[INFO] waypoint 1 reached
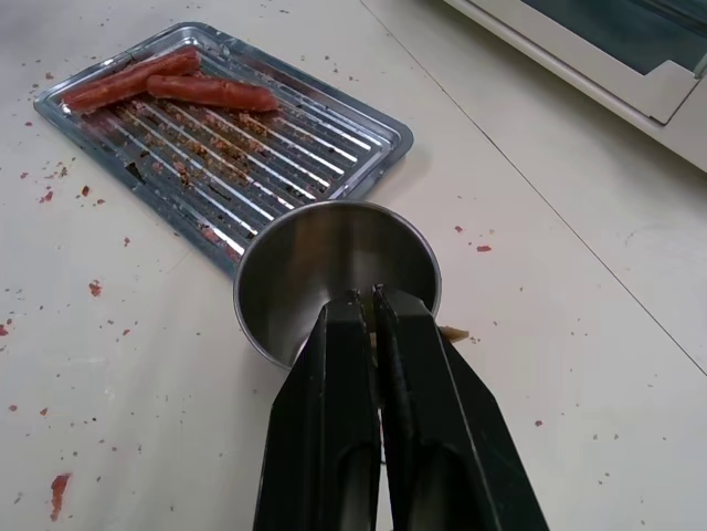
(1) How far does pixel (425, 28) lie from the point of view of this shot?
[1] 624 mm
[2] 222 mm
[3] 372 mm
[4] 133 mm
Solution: [3] 372 mm
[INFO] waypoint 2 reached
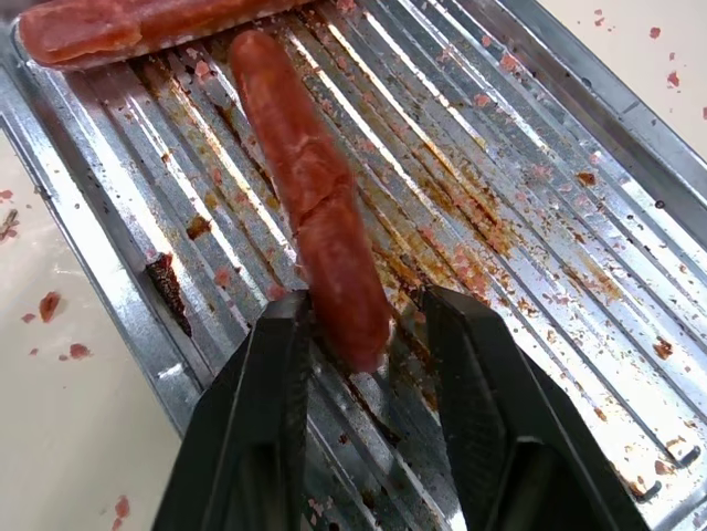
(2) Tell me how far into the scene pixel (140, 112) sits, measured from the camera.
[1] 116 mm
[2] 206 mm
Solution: [1] 116 mm
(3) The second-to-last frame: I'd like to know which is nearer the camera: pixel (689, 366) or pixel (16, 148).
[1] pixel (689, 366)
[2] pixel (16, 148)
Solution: [1] pixel (689, 366)
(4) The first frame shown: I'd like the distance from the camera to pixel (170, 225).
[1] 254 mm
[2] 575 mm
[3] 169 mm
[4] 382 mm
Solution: [1] 254 mm
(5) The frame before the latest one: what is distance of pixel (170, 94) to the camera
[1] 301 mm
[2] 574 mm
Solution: [1] 301 mm
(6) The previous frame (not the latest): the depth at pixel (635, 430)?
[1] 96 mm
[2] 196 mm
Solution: [2] 196 mm
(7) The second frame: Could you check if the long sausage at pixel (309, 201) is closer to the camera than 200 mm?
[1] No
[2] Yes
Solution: [2] Yes
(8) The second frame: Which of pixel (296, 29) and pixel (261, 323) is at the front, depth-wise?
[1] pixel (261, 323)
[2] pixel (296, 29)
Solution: [1] pixel (261, 323)
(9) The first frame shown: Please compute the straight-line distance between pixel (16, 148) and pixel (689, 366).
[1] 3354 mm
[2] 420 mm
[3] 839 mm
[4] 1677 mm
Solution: [2] 420 mm
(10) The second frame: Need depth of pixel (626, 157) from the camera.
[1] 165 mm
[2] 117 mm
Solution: [2] 117 mm
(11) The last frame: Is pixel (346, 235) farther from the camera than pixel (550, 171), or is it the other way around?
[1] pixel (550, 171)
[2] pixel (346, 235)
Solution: [1] pixel (550, 171)
